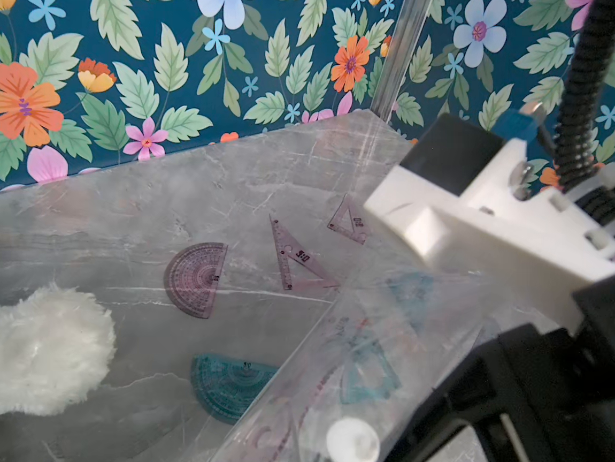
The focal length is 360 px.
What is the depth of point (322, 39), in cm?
57.3
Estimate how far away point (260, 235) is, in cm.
45.2
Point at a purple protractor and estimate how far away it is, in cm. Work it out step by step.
Location: (190, 275)
Endpoints: (166, 269), (218, 282)
Size in the image = √((218 − 166)² + (282 − 269)²) = 54 px
Real size ≈ 5.8 cm
Depth = focal length × real size ÷ size in the image = 360 × 5.8 ÷ 54 = 38.7 cm
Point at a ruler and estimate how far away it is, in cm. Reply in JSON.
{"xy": [290, 248], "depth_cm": 44.8}
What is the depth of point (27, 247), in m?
0.373
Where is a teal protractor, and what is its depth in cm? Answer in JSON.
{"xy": [229, 382], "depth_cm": 33.2}
